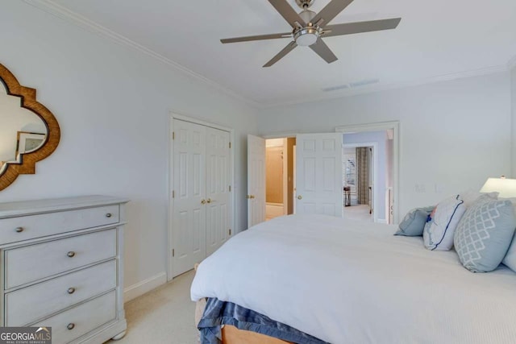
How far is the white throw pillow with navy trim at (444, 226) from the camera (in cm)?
151.4
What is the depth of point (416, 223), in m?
1.840
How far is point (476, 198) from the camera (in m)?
1.649
